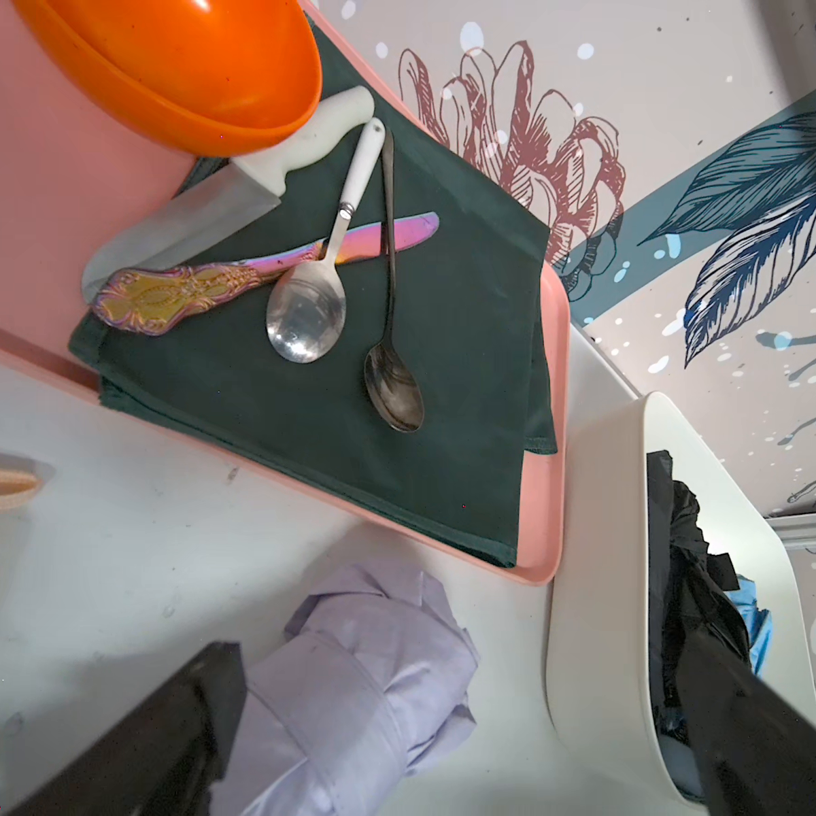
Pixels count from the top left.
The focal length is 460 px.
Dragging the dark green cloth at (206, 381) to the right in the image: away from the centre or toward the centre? Toward the centre.
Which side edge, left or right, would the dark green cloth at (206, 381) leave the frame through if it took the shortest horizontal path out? Left.
